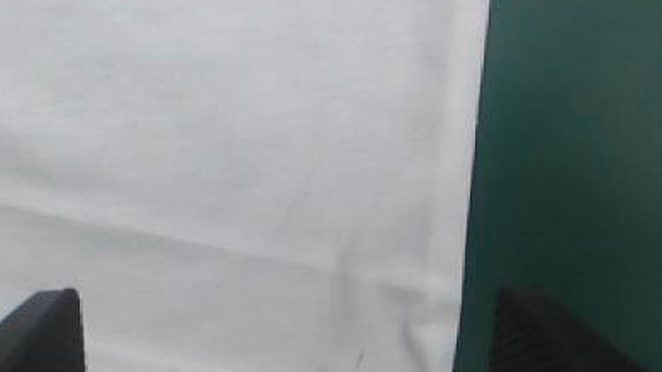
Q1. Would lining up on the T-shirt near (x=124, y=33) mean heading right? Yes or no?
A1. no

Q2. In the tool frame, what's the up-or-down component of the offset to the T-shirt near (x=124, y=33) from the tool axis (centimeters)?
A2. up: 1.4

